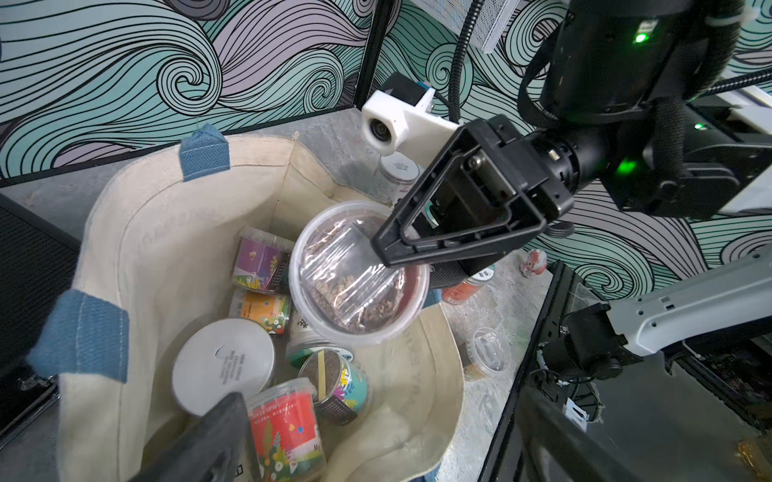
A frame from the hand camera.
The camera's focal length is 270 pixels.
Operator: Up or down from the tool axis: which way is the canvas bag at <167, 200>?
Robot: up
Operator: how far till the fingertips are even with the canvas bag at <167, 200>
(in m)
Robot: 0.149 meters
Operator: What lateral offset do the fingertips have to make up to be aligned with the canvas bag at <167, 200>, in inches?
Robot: 6.8 inches left
